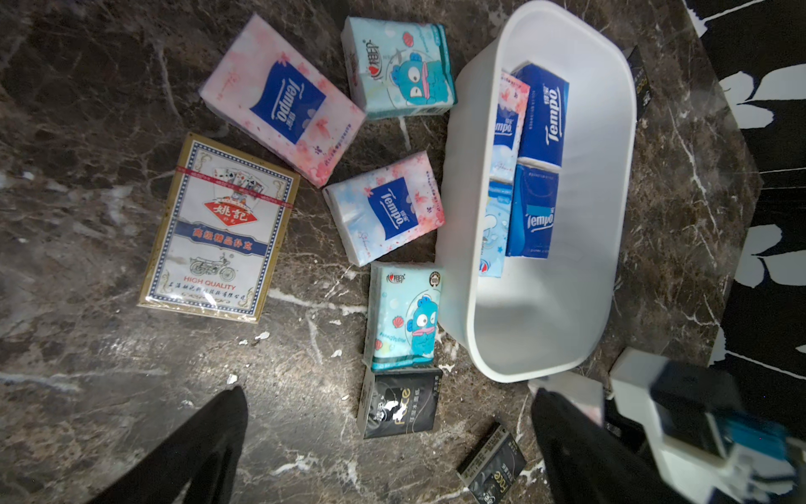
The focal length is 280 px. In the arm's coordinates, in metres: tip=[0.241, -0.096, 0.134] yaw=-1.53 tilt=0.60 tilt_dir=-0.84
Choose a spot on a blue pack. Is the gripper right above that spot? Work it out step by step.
Blue pack: pixel (530, 223)
Spot straight below the gripper: (316, 305)
Offset right in the picture ≈ 0.173 m
Offset up in the picture ≈ 0.052 m
Picture right, in the arm's axes = (cos(yaw), sin(yaw)) = (cos(-1.53), sin(-1.53)) = (0.041, -0.999)
Picture up, in the arm's axes = (-sin(yaw), cos(yaw)) = (0.999, 0.041)
Move = offset right × picture right + offset up × picture up = 0.173 × (0.041, -0.999) + 0.052 × (0.999, 0.041) = (0.059, -0.171) m
Goal = tip + move = (0.241, -0.096) + (0.059, -0.171) = (0.300, -0.267) m
Distance to move = √(0.059² + (-0.171)²) = 0.181 m
Lined up (within 0.02 m)? 0.181 ≥ 0.02, so no
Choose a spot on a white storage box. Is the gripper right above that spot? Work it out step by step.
White storage box: pixel (527, 321)
Spot straight below the gripper: (316, 305)
Offset right in the picture ≈ 0.201 m
Offset up in the picture ≈ -0.040 m
Picture right, in the arm's axes = (cos(yaw), sin(yaw)) = (cos(-1.53), sin(-1.53)) = (0.041, -0.999)
Picture up, in the arm's axes = (-sin(yaw), cos(yaw)) = (0.999, 0.041)
Move = offset right × picture right + offset up × picture up = 0.201 × (0.041, -0.999) + (-0.040) × (0.999, 0.041) = (-0.032, -0.202) m
Goal = tip + move = (0.241, -0.096) + (-0.032, -0.202) = (0.209, -0.298) m
Distance to move = √((-0.032)² + (-0.202)²) = 0.205 m
Lined up (within 0.02 m)? 0.205 ≥ 0.02, so no
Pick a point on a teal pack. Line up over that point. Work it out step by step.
Teal pack: pixel (396, 55)
Spot straight below the gripper: (316, 305)
Offset right in the picture ≈ 0.048 m
Offset up in the picture ≈ 0.154 m
Picture right, in the arm's axes = (cos(yaw), sin(yaw)) = (cos(-1.53), sin(-1.53)) = (0.041, -0.999)
Picture up, in the arm's axes = (-sin(yaw), cos(yaw)) = (0.999, 0.041)
Move = offset right × picture right + offset up × picture up = 0.048 × (0.041, -0.999) + 0.154 × (0.999, 0.041) = (0.156, -0.042) m
Goal = tip + move = (0.241, -0.096) + (0.156, -0.042) = (0.397, -0.138) m
Distance to move = √(0.156² + (-0.042)²) = 0.162 m
Already lined up (within 0.02 m)? 0.162 ≥ 0.02, so no
